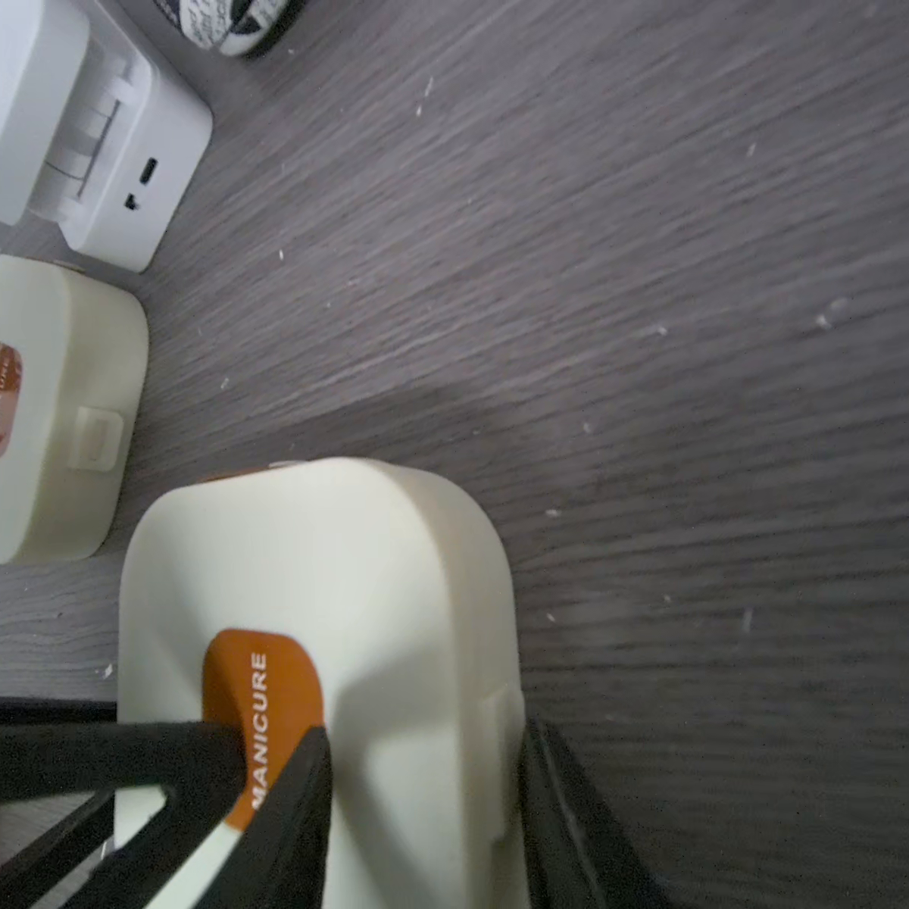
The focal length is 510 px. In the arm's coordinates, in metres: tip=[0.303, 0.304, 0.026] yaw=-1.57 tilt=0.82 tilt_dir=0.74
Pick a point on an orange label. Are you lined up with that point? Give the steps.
Orange label: pixel (5, 364)
Spot straight below the gripper: (449, 747)
Offset right in the image ≈ -0.193 m
Offset up in the image ≈ 0.092 m
Image right, in the arm's axes = (cos(yaw), sin(yaw)) = (cos(-1.57), sin(-1.57)) = (0.001, -1.000)
Image up, in the arm's axes = (-sin(yaw), cos(yaw)) = (1.000, 0.001)
Move = offset right × image right + offset up × image up = -0.193 × (0.001, -1.000) + 0.092 × (1.000, 0.001) = (0.092, 0.193) m
Target = tip + move = (0.303, 0.304) + (0.092, 0.193) = (0.395, 0.497) m
Distance to move = √(0.092² + 0.193²) = 0.214 m
Lined up (within 0.02 m)? 0.214 ≥ 0.02, so no
